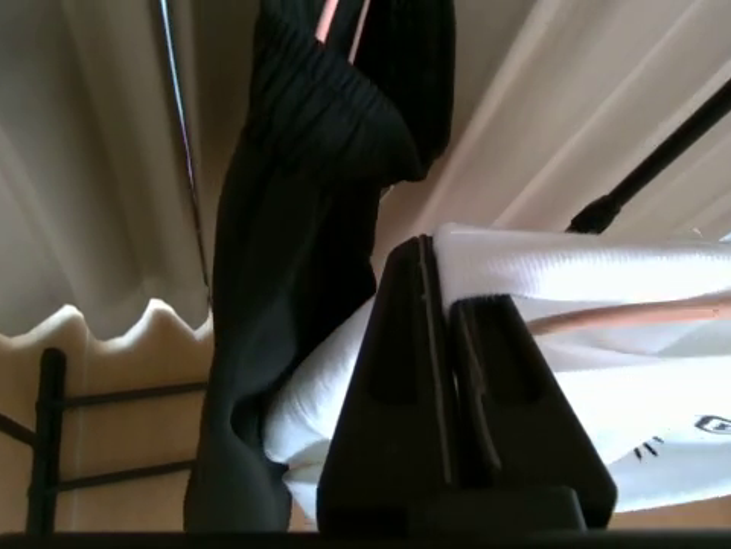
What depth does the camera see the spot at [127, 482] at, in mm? About 1045 millimeters.
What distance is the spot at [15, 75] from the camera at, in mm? About 550 millimeters.
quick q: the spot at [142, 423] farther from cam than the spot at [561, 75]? Yes.
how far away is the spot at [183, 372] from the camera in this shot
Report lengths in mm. About 1180 millimeters.
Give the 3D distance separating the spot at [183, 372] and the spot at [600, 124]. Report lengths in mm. About 1014 millimeters.
